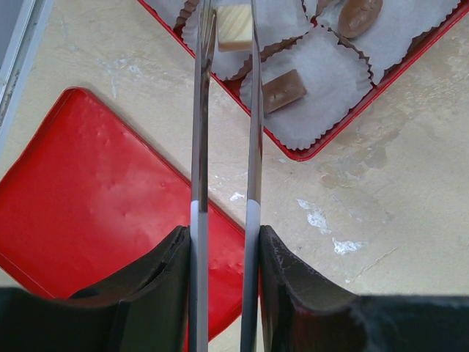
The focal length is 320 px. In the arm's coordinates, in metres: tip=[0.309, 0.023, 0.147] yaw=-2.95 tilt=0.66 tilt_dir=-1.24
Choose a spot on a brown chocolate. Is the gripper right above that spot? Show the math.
Brown chocolate: at (284, 89)
Where the gripper would land: (249, 181)
Gap right in the picture ≈ 0.028 m
Gap up in the picture ≈ 0.075 m
Picture right, in the arm's axes = (cos(yaw), sin(yaw)) = (cos(-2.95), sin(-2.95)) = (-0.982, -0.190)
Picture up, in the arm's axes = (-sin(yaw), cos(yaw)) = (0.190, -0.982)
Move = gap right × picture right + gap up × picture up = 0.028 × (-0.982, -0.190) + 0.075 × (0.190, -0.982) = (-0.013, -0.079) m
New position = tip + move = (0.309, 0.023) + (-0.013, -0.079) = (0.296, -0.056) m
Length of the move = √((-0.013)² + (-0.079)²) = 0.080 m
Lined up (within 0.02 m)? 0.080 ≥ 0.02, so no
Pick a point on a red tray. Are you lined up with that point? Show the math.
Red tray: at (325, 139)
Where the gripper would land: (249, 181)
Gap right in the picture ≈ 0.057 m
Gap up in the picture ≈ 0.040 m
Picture right, in the arm's axes = (cos(yaw), sin(yaw)) = (cos(-2.95), sin(-2.95)) = (-0.982, -0.190)
Picture up, in the arm's axes = (-sin(yaw), cos(yaw)) = (0.190, -0.982)
Move = gap right × picture right + gap up × picture up = 0.057 × (-0.982, -0.190) + 0.040 × (0.190, -0.982) = (-0.048, -0.050) m
New position = tip + move = (0.309, 0.023) + (-0.048, -0.050) = (0.261, -0.027) m
Length of the move = √((-0.048)² + (-0.050)²) = 0.069 m
Lined up (within 0.02 m)? 0.069 ≥ 0.02, so no
